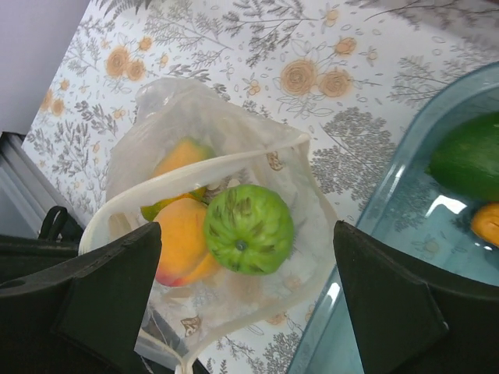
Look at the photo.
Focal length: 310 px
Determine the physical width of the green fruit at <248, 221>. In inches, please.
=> 2.7 inches
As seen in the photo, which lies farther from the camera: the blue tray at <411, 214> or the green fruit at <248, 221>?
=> the blue tray
